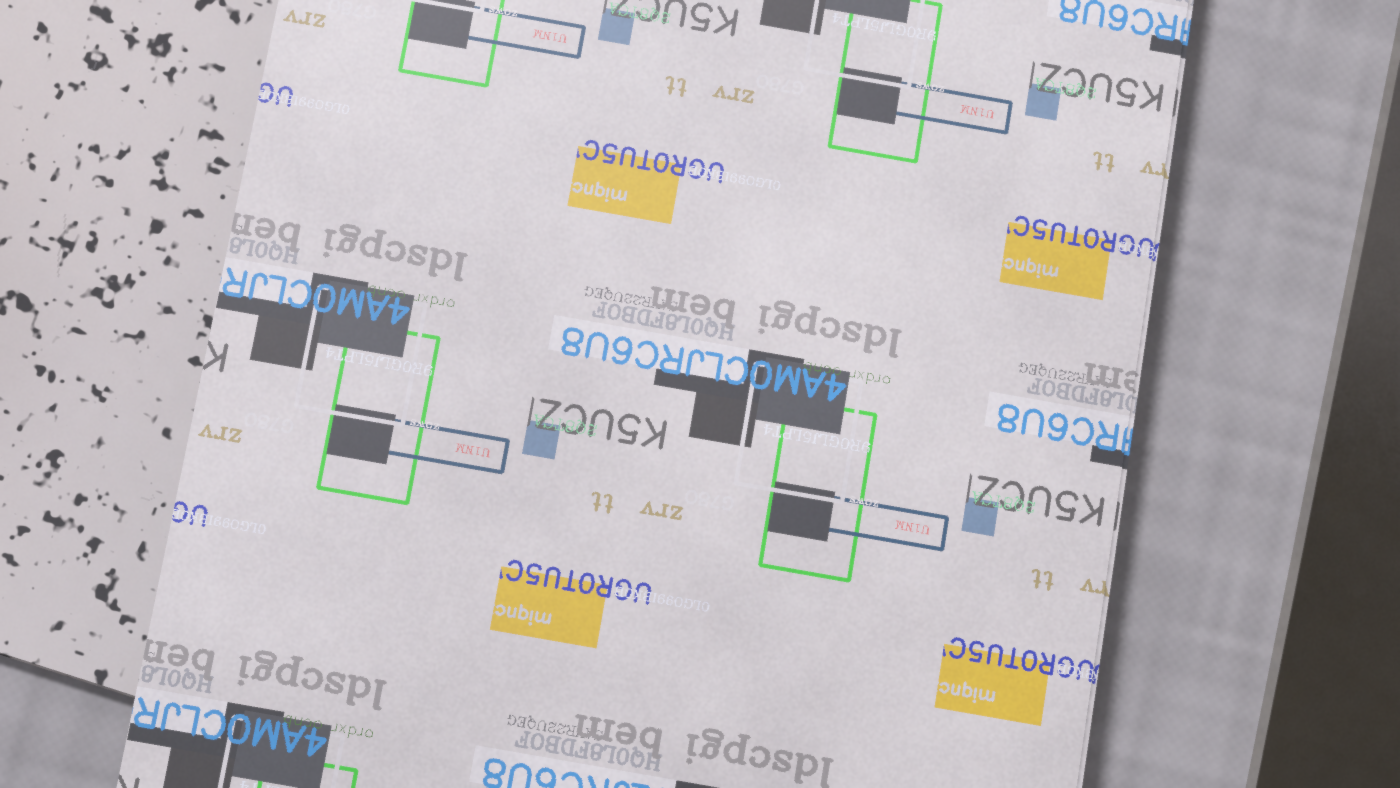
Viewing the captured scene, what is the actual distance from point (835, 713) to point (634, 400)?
0.061 metres

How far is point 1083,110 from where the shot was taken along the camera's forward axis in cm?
69.6

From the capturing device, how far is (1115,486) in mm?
680

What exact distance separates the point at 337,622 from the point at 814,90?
121 mm

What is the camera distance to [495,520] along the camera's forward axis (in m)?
0.672

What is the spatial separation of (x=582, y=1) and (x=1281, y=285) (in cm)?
13.0

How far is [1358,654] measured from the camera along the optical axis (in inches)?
59.66

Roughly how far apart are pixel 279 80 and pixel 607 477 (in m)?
0.087

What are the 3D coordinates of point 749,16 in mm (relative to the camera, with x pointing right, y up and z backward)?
(8, 64, -697)

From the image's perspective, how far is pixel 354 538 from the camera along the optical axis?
0.670 m

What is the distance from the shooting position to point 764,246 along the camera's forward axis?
0.687m

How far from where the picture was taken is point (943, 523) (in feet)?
2.218

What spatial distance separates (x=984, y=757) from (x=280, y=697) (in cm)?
11.4

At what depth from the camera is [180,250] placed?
69.9 cm

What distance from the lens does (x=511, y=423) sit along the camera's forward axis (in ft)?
2.219

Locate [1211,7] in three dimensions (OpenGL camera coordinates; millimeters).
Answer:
(90, 68, -724)

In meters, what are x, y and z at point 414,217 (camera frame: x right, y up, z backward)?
(-0.047, 0.029, -0.684)

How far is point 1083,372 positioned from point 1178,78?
2.17 inches
